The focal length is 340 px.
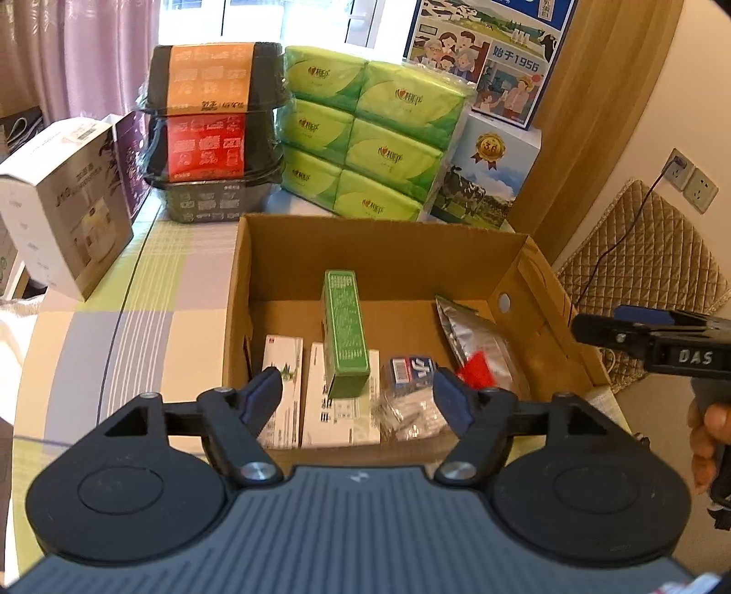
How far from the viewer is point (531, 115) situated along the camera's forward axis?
445 millimetres

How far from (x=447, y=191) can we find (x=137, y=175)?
1.646ft

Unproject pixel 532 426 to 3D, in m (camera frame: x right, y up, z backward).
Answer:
(0.050, -0.039, -0.083)

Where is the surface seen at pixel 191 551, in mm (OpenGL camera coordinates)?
(-26, -40, -36)

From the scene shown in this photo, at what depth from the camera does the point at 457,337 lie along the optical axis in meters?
0.37

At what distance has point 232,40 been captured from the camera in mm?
301

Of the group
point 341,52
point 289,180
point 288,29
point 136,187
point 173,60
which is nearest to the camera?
point 173,60

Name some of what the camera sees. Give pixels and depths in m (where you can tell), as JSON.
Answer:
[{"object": "silver foil pouch", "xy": [479, 342]}, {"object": "clear plastic bag", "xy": [409, 413]}, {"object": "green carton", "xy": [344, 335], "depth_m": 0.297}, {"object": "small blue-and-white pack", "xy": [410, 368], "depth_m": 0.346}, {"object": "open cardboard box", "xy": [379, 253], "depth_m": 0.368}, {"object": "white appliance box", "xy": [63, 205]}]

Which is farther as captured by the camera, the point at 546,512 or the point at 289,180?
the point at 289,180

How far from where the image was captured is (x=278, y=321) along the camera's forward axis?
1.264 ft

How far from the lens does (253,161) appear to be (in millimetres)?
411

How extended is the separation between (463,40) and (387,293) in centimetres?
38.4

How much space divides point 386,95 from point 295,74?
14.2 cm

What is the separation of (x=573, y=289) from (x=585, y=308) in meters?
0.07

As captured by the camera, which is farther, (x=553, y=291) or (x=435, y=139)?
(x=435, y=139)

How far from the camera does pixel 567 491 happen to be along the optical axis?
0.05 m

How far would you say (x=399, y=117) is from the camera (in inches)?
15.33

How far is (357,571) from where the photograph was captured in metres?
0.04
